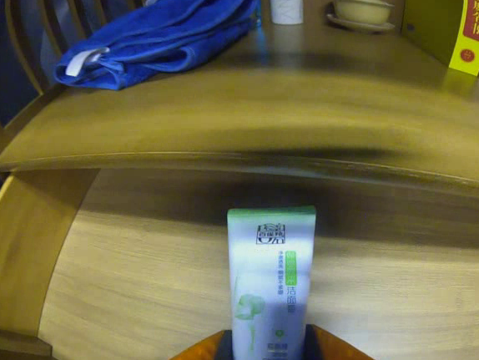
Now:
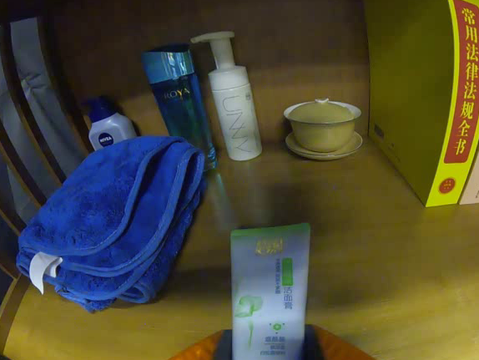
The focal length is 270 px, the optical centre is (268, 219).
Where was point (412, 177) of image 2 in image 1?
[436, 50]
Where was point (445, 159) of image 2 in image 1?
[463, 33]
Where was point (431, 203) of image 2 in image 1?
[454, 66]
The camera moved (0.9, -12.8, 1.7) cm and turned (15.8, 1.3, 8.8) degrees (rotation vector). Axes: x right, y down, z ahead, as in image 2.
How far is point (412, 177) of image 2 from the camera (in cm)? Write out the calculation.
Same point in image 1: (436, 50)
Lens distortion: too large to triangulate
Estimated depth: about 22.5 cm
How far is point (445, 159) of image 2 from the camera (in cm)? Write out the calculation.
Same point in image 1: (463, 33)
Lens distortion: too large to triangulate
Estimated depth: about 17.3 cm
